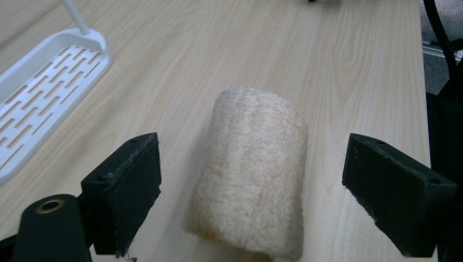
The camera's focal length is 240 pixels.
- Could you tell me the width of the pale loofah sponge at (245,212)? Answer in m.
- 0.049 m.
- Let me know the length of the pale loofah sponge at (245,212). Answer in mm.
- 77 mm.
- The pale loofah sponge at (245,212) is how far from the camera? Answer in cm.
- 9.9 cm.
